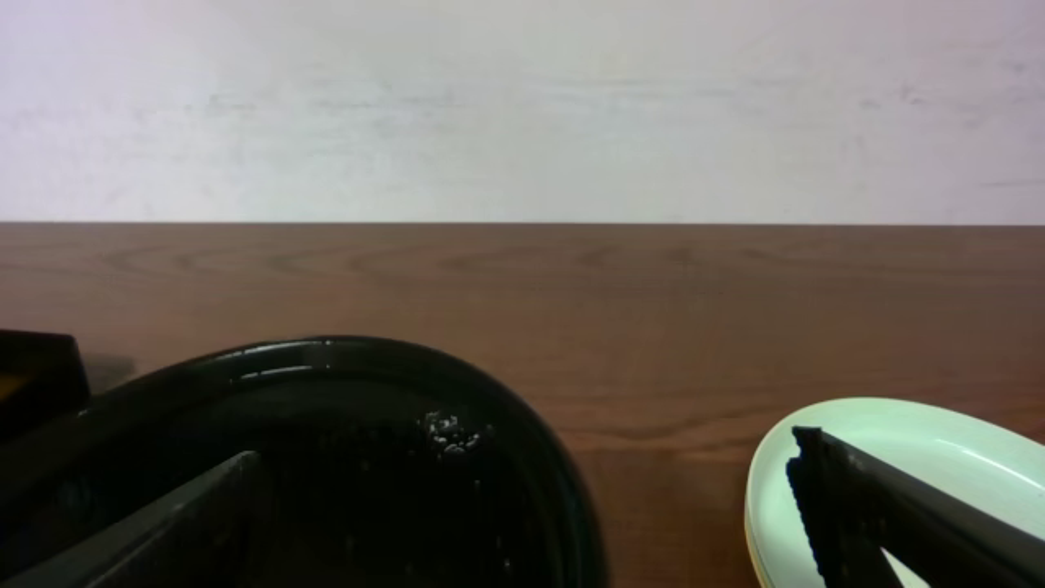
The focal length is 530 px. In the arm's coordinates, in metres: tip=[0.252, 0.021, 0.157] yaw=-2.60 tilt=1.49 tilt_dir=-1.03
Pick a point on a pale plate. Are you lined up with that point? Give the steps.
Pale plate: pixel (982, 463)
Going straight down, the gripper lands: below the picture
Error right in the picture ~ 0.239 m
Error up in the picture ~ 0.134 m
Picture right, in the arm's axes = (cos(yaw), sin(yaw)) = (cos(-2.60), sin(-2.60)) = (-0.857, -0.516)
Picture up, in the arm's axes = (-sin(yaw), cos(yaw)) = (0.516, -0.857)
Move = error right * picture right + error up * picture up = 0.239 * (-0.857, -0.516) + 0.134 * (0.516, -0.857) = (-0.136, -0.238) m
Goal = tip + move = (0.252, 0.021) + (-0.136, -0.238) = (0.116, -0.217) m
Length of the move = sqrt((-0.136)**2 + (-0.238)**2) = 0.274 m
Lined up (within 0.02 m)? 0.274 >= 0.02, so no
